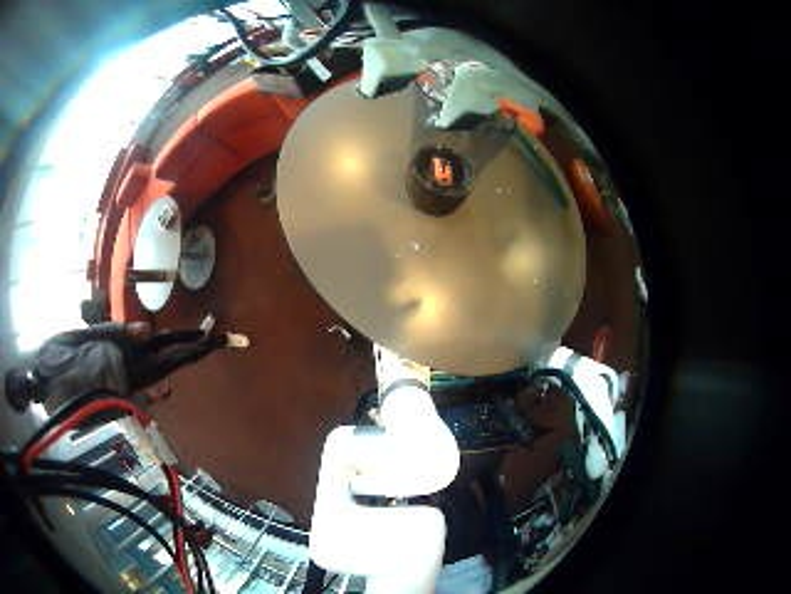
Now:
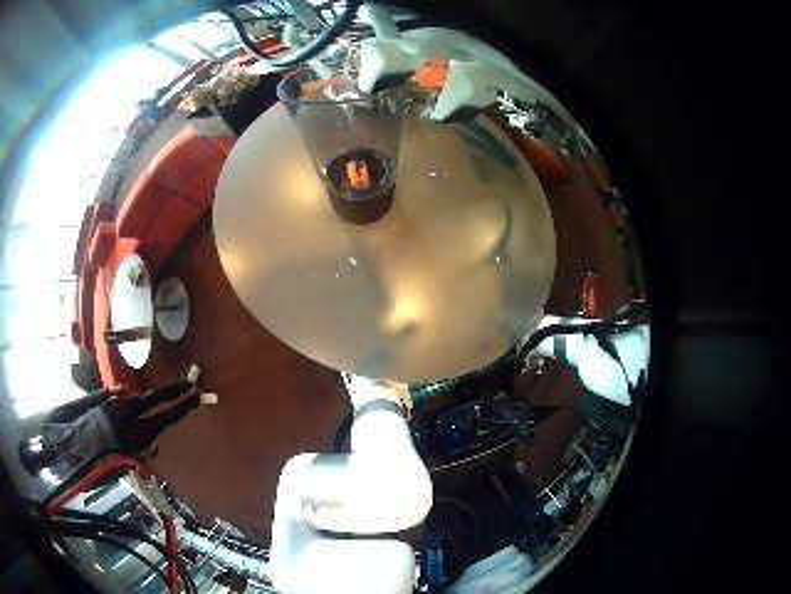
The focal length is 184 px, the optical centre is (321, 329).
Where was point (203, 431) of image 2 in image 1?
[204, 383]
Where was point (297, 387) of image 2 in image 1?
[307, 357]
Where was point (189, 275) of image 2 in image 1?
[217, 228]
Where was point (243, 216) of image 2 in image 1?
[308, 176]
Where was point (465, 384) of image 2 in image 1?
[477, 387]
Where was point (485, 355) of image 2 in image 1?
[505, 361]
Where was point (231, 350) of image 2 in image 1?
[248, 308]
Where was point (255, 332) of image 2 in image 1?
[277, 296]
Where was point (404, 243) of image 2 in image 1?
[459, 242]
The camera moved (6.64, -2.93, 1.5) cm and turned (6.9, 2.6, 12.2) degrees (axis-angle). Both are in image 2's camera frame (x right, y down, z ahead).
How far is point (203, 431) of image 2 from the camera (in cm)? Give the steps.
Match in image 1: (204, 383)
Lens distortion: too large to triangulate
Depth ≈ 155.8 cm
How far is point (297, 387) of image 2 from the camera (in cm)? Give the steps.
Match in image 1: (307, 357)
Lens distortion: small
Corrected for the turn = (307, 357) rotated by (-6.9, -2.6, -12.2) degrees = (307, 384)
Shift in x = 307 − 297 = 10 px
Pixels from centre = 307 − 321 = -14 px
Depth = (focal length × move right − pixels from centre × move ahead) / shift = (184 × 6.64 − (-14) × 1.5) / 10 = (1221.76 − (-21)) / 10 = 1242.76 / 10 = 124.3 cm
